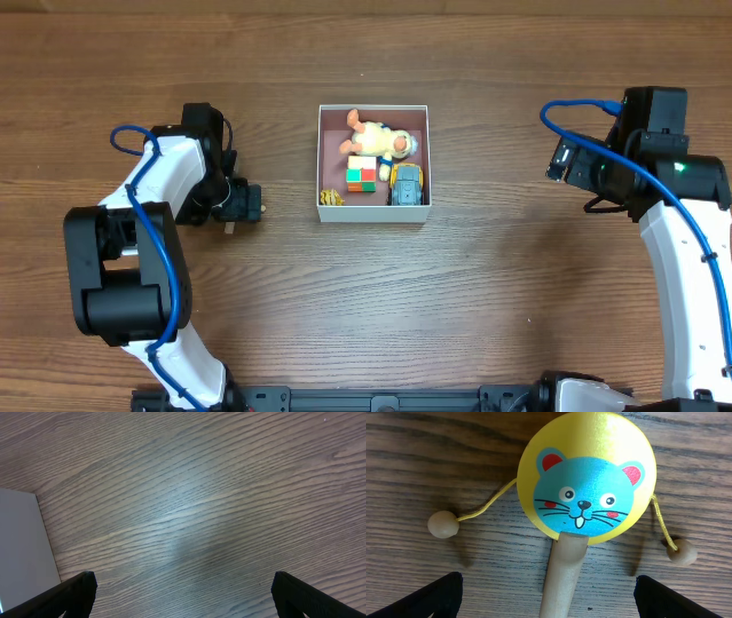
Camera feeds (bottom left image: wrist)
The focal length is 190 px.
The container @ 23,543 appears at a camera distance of 25.5 centimeters.
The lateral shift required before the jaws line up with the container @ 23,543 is 22.1 centimeters to the left.
